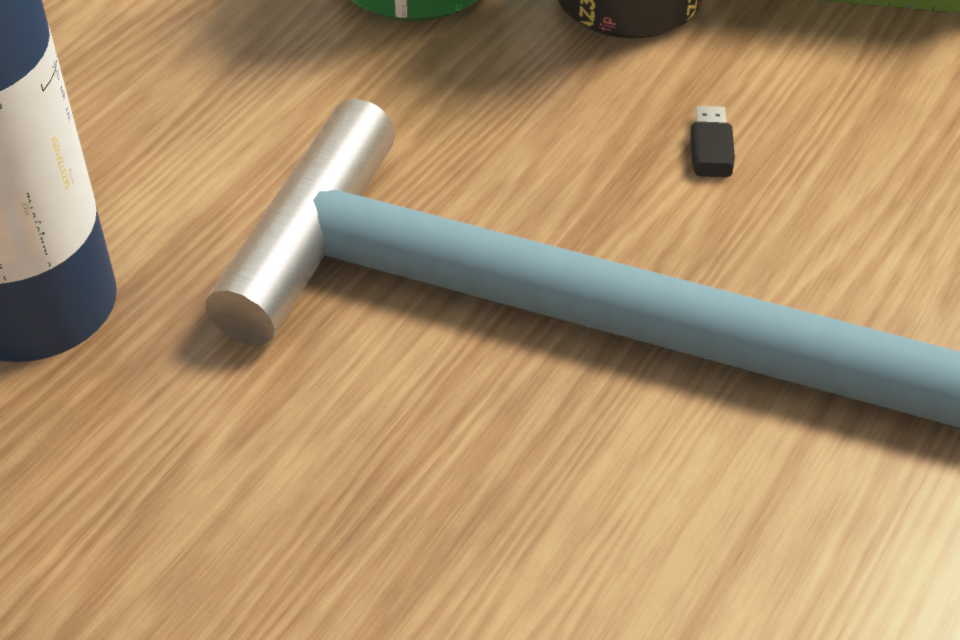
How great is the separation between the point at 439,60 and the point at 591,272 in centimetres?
16.3

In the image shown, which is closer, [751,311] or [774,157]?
[751,311]

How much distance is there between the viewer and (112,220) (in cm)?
56.9

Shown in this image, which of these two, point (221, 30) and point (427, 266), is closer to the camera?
point (427, 266)

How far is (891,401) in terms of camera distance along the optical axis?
49.4 centimetres

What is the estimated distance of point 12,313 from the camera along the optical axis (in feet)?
1.650

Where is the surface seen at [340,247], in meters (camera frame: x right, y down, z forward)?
(-0.051, -0.026, 0.538)

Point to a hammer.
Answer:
(549, 283)

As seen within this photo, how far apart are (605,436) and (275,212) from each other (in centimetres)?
14.5

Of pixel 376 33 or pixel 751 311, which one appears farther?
pixel 376 33

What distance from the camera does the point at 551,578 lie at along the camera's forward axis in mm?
462

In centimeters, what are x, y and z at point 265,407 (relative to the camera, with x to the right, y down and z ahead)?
(-7.4, 3.0, 50.7)

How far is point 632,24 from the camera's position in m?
0.636

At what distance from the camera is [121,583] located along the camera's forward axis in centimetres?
46.0

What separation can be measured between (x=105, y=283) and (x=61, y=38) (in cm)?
16.9

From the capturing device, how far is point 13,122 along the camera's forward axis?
0.451 metres

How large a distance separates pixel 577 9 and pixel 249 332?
22.3 centimetres

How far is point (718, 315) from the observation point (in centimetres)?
50.4
